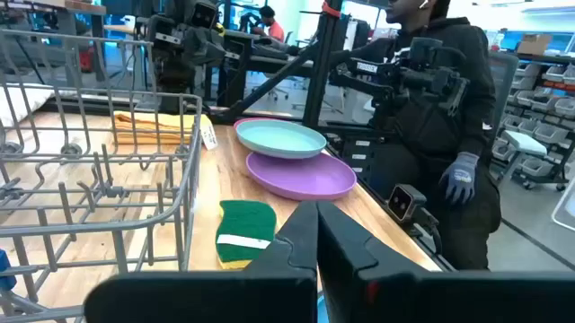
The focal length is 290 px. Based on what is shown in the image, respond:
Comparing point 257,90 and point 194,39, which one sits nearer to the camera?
point 194,39

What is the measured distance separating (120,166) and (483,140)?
2.982 ft

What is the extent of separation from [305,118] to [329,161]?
0.844ft

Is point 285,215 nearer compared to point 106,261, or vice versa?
point 106,261

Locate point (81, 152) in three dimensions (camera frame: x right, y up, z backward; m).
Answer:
(-0.338, 0.020, -0.467)

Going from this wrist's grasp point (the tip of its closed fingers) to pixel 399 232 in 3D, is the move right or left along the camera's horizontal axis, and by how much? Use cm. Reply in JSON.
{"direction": "right", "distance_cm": 14.3}

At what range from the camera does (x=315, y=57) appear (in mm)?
737

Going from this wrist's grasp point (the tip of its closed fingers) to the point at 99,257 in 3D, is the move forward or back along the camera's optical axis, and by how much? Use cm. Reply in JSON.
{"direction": "forward", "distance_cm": 16.9}

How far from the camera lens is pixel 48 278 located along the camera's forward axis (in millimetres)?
247

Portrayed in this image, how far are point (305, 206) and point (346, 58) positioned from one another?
918 mm

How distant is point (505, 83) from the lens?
89.5cm

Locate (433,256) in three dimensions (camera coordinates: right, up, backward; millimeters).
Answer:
(186, -119, -374)

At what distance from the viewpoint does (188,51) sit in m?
0.517

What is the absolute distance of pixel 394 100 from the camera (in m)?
0.887

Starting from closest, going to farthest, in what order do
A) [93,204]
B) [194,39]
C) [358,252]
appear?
[358,252] → [93,204] → [194,39]

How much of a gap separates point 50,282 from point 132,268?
0.061 meters

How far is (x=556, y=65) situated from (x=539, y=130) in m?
0.669

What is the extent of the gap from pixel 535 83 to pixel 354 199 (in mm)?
3694

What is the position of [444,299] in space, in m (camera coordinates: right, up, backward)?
(0.019, -0.017, -0.036)

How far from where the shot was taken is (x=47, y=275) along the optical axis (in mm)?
239

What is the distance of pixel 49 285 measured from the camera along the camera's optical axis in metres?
0.241

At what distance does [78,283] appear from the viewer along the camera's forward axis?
0.249 m

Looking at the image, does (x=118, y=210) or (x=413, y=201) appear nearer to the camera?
(x=118, y=210)

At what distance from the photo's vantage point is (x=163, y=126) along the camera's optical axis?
55.6 centimetres

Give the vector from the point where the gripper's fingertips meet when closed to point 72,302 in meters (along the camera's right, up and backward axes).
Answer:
(-0.185, -0.093, -0.122)

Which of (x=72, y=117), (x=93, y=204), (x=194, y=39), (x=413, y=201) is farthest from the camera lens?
(x=72, y=117)

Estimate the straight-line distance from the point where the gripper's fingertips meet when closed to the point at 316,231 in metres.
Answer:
0.031
